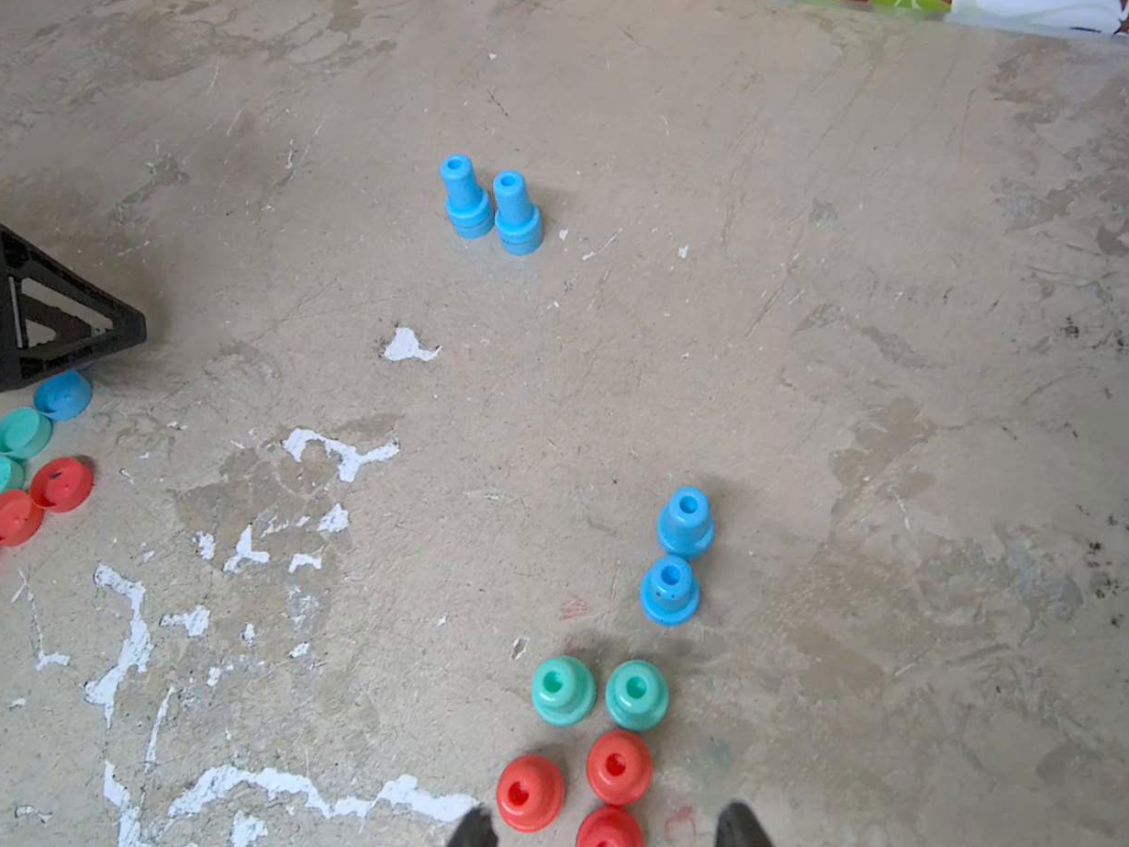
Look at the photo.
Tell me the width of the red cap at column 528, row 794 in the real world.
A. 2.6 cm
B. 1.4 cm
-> A
